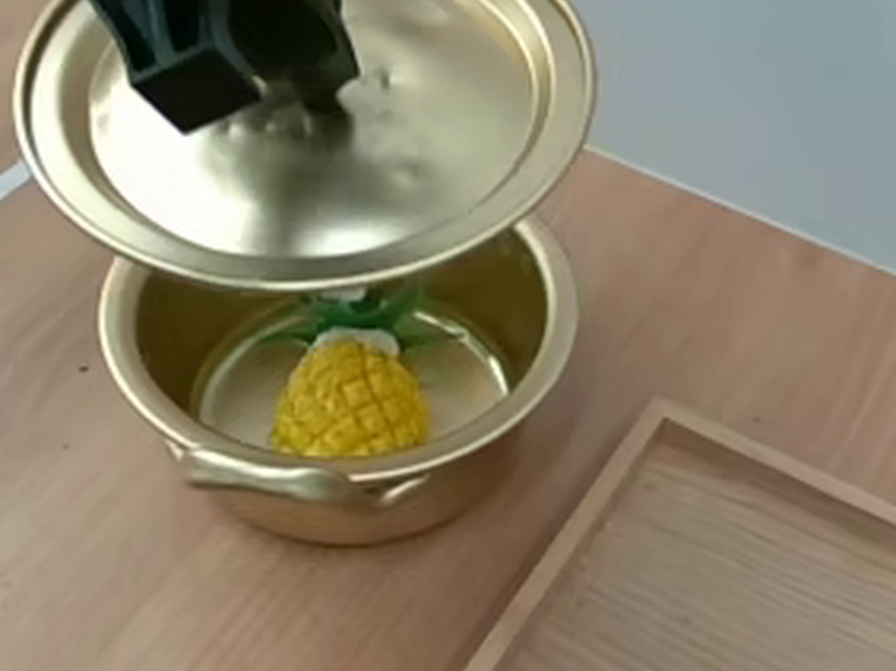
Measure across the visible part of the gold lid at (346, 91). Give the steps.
Physical size ~ 16.9 cm
Edge pixels: (56, 201), (568, 8)
Size in the image = sqrt((568 - 56)**2 + (201 - 8)**2) = 547 px
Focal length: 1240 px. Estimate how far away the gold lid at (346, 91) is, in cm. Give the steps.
Depth = focal length * physical size / size in the image = 1240 * 16.9 / 547 = 38.3 cm
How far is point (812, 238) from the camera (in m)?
0.59
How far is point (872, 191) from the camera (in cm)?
55.8
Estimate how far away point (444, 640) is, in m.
0.44
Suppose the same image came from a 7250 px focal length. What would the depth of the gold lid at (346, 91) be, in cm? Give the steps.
Depth = focal length * physical size / size in the image = 7250 * 16.9 / 547 = 224.0 cm
